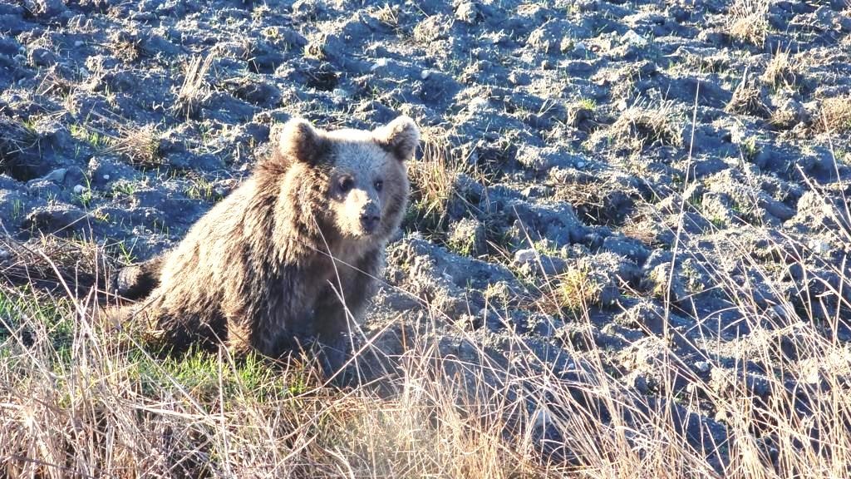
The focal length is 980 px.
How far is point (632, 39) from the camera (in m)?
8.375
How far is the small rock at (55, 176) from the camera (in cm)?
639.5
